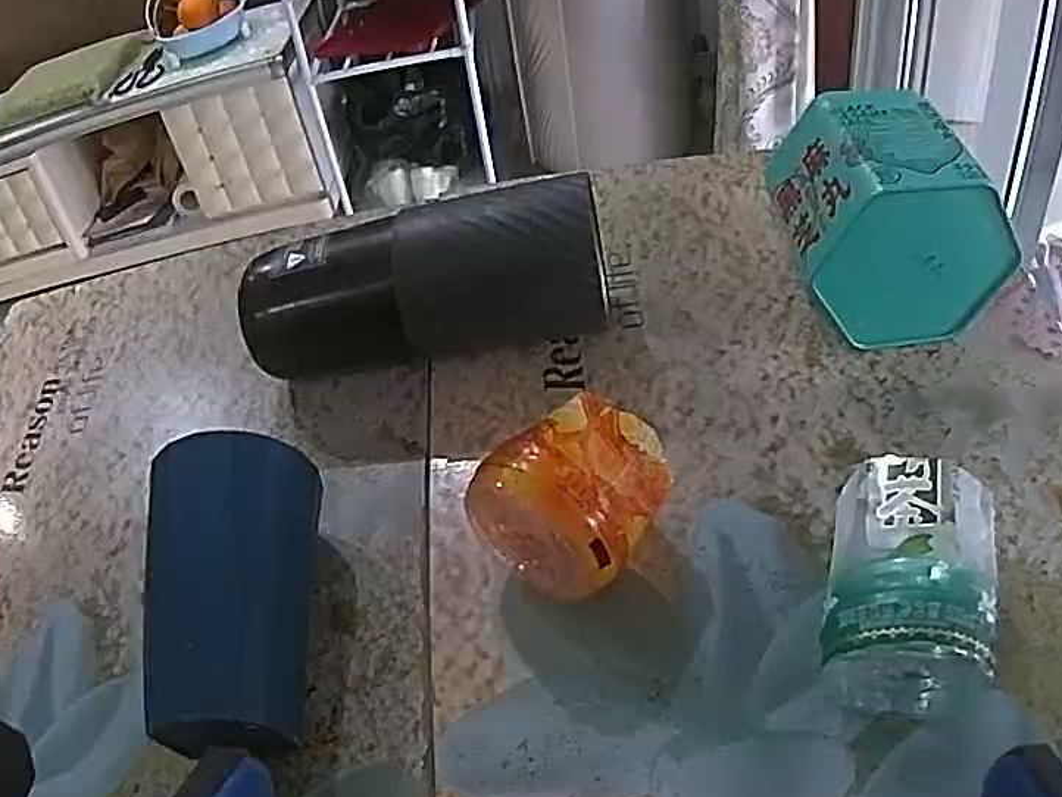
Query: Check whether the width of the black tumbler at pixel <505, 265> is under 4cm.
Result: no
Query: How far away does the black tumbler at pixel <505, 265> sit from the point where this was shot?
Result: The depth is 15.4in.
